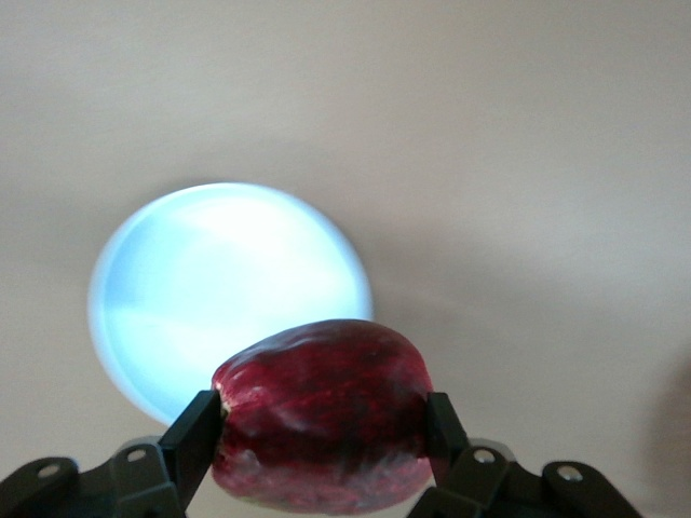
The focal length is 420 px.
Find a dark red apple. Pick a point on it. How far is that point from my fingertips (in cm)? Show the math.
Where the fingertips would meet: at (322, 421), depth ≈ 16.4 cm
Dark red apple: at (325, 398), depth ≈ 12.9 cm
Forward = object depth - fingertip depth = 12.9 - 16.4 = -3.5 cm
Right of the fingertips ≈ 0.3 cm
Down from the fingertips ≈ -2.1 cm
Straight-line distance = √(forward² + right² + down²) = √((-3.5)² + 0.3² + (-2.1)²) = 4.1 cm
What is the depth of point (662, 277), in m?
0.355
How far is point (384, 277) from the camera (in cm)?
33.7
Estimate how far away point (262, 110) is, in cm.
30.6
